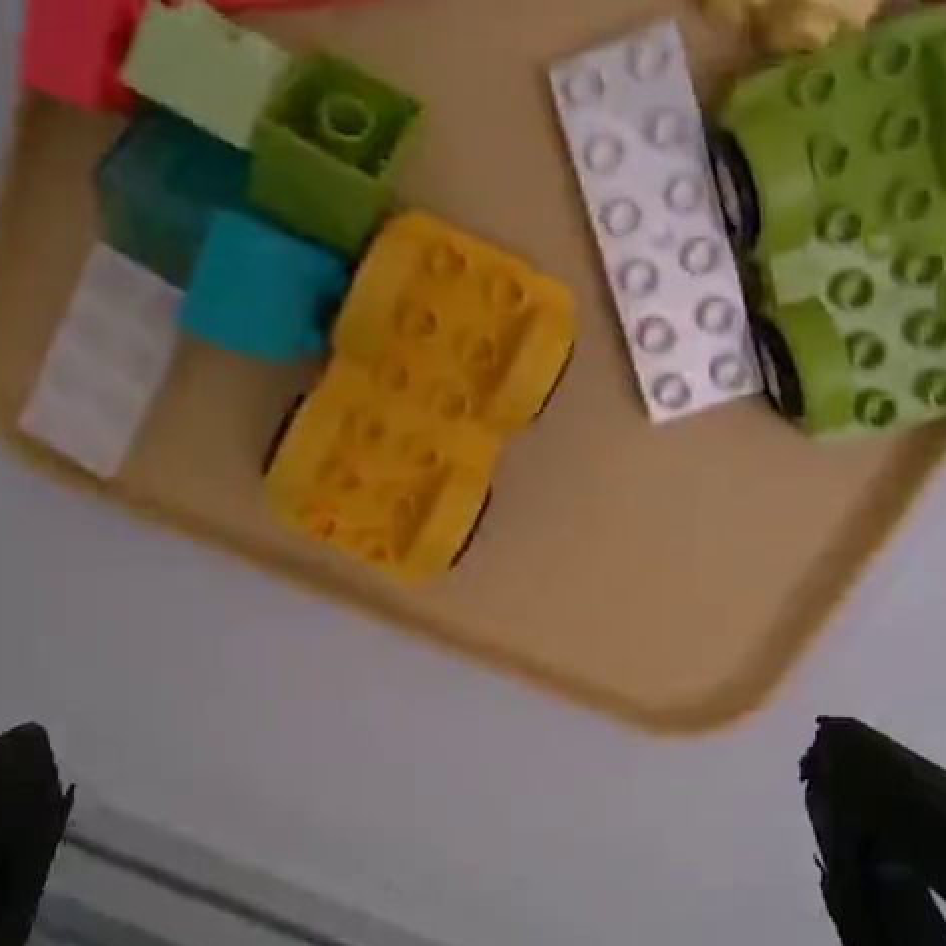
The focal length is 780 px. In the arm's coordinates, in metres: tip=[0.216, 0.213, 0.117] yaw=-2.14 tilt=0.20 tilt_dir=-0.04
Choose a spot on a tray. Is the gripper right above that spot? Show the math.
Tray: pixel (636, 619)
Going straight down, the gripper lands at: (479, 487)
Gap right in the image ≈ 0.050 m
Gap up in the image ≈ -0.052 m
Image right, in the arm's axes = (cos(yaw), sin(yaw)) = (cos(-2.14), sin(-2.14)) = (-0.539, -0.842)
Image up, in the arm's axes = (-sin(yaw), cos(yaw)) = (0.842, -0.539)
Move = gap right × image right + gap up × image up = 0.050 × (-0.539, -0.842) + (-0.052) × (0.842, -0.539) = (-0.071, -0.014) m
New position = tip + move = (0.216, 0.213) + (-0.071, -0.014) = (0.145, 0.199) m
Distance to move = √((-0.071)² + (-0.014)²) = 0.072 m
Lined up (within 0.02 m)? 0.072 ≥ 0.02, so no
